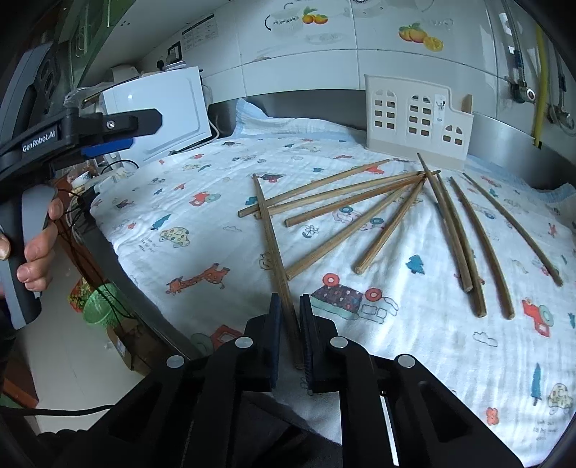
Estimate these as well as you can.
The distance from the camera to the surface at (182, 417) comes out to 48 mm.
From where the picture was taken, the surface at (242, 135) is about 560 mm away.
Relative to the camera, the surface at (233, 73) sits at a depth of 505 mm.
The distance from the camera to the surface at (119, 125) comes out to 91 mm.
